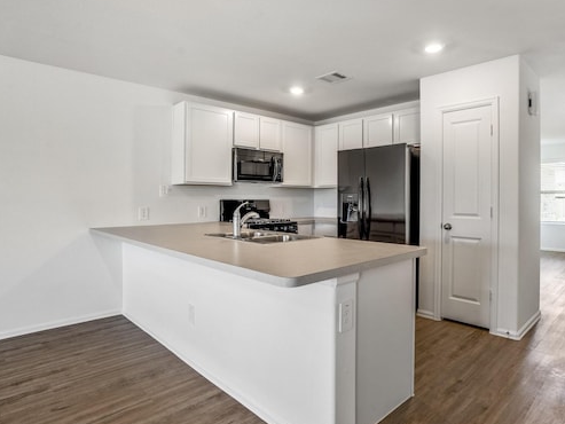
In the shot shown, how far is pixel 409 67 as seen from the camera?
3.12 meters

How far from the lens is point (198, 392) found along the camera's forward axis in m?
2.22

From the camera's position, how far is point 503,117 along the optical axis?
112 inches

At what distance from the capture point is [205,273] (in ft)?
7.76

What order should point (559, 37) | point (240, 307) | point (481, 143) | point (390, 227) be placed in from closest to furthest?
point (240, 307) < point (559, 37) < point (481, 143) < point (390, 227)

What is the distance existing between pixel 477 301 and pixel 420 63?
2104mm

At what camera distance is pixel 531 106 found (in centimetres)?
304

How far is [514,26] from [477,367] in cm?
229

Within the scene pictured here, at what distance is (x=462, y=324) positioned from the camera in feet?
10.3

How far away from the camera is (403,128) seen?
3.98 m

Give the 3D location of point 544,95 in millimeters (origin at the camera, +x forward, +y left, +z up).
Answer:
(3865, -2928, 1298)

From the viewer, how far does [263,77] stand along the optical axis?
3.53m

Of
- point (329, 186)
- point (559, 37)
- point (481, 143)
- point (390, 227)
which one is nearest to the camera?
point (559, 37)

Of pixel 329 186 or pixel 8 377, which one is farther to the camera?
pixel 329 186

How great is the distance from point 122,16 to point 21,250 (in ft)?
6.94

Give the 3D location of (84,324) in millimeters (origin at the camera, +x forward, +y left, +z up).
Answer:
(3521, 1775, -1018)

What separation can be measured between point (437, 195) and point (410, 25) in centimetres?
154

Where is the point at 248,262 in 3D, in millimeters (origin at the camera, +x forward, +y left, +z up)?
(1656, 147, -225)

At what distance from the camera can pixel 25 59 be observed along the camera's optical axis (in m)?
3.22

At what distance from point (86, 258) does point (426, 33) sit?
3460 millimetres

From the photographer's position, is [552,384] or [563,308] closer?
[552,384]

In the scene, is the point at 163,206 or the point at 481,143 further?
the point at 163,206

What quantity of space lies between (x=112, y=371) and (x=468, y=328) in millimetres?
2763
